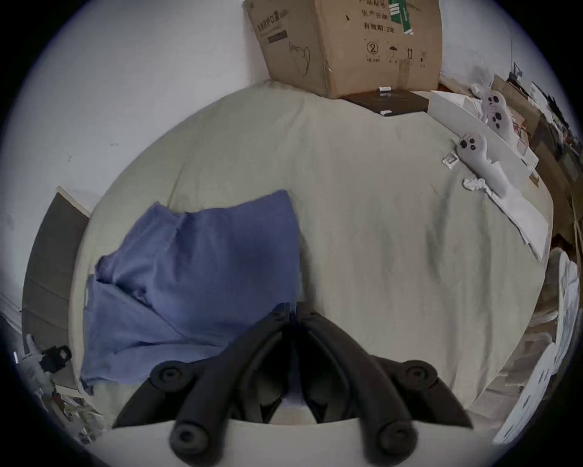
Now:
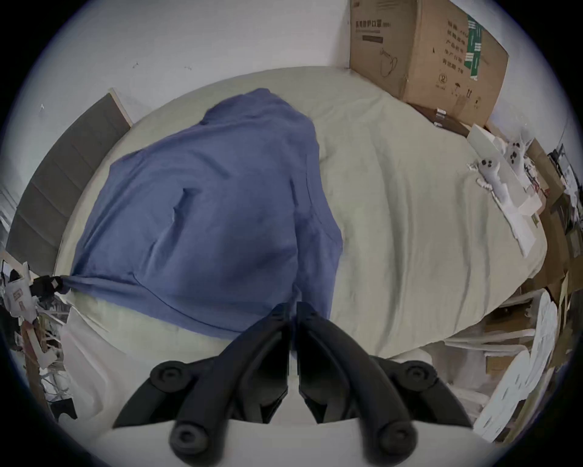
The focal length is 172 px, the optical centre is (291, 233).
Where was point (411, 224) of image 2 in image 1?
hidden
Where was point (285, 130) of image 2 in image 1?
[173, 243]
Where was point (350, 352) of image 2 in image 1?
on the gripper
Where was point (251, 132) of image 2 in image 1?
[146, 256]
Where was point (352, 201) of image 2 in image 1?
hidden
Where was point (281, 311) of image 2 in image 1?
on the gripper
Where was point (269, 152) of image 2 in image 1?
[163, 288]
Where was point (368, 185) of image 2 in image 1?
hidden
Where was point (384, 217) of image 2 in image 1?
hidden
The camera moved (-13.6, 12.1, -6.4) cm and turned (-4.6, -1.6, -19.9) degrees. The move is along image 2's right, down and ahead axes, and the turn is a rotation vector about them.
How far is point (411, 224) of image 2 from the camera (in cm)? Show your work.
In image 1: hidden, so can't triangulate
Estimated depth ≈ 18.1 cm
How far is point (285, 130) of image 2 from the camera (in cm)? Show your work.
In image 1: (173, 243)
Lens distortion: too large to triangulate
Estimated depth ≈ 26.7 cm
